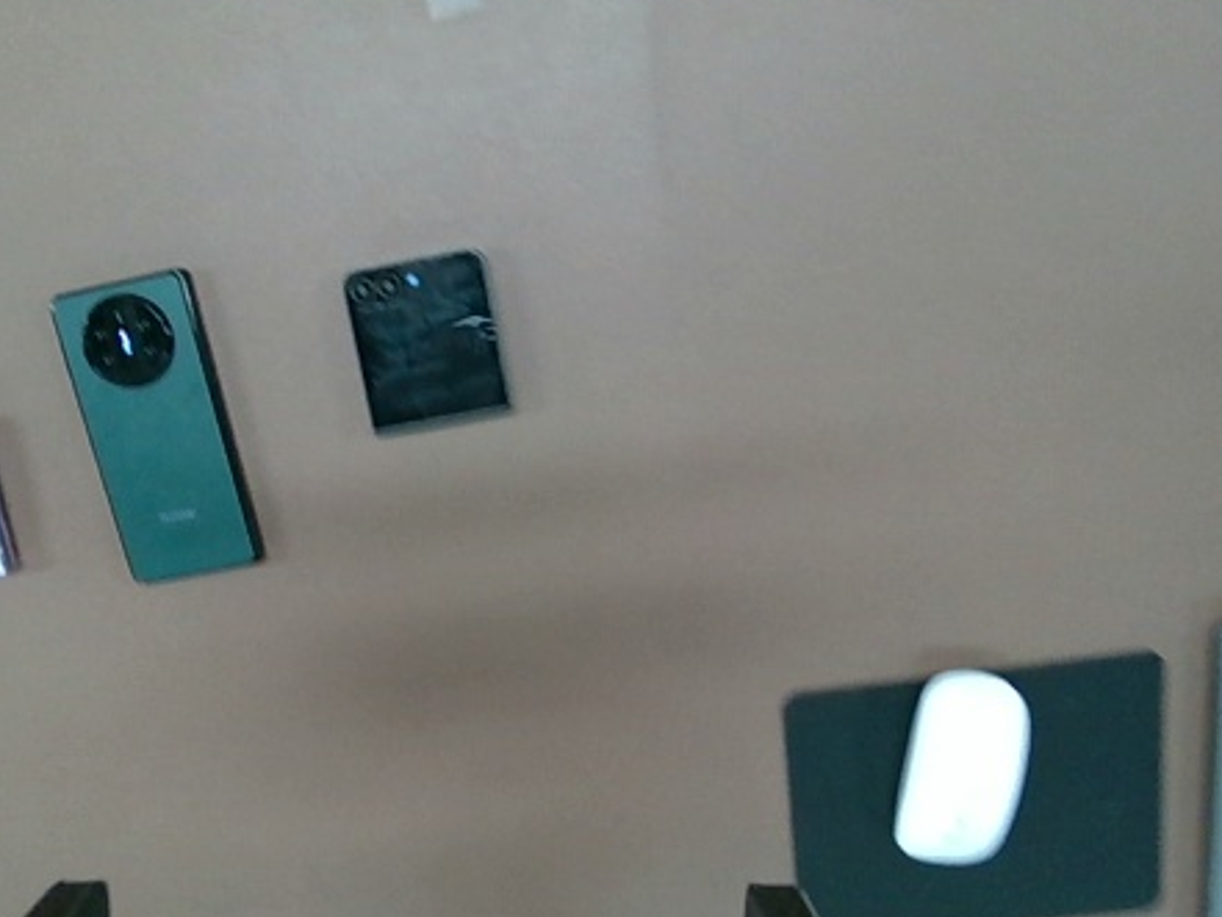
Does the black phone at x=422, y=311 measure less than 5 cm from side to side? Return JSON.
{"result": false}
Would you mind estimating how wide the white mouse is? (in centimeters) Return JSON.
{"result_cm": 6.2}
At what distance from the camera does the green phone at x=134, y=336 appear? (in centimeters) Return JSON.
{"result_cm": 53.9}
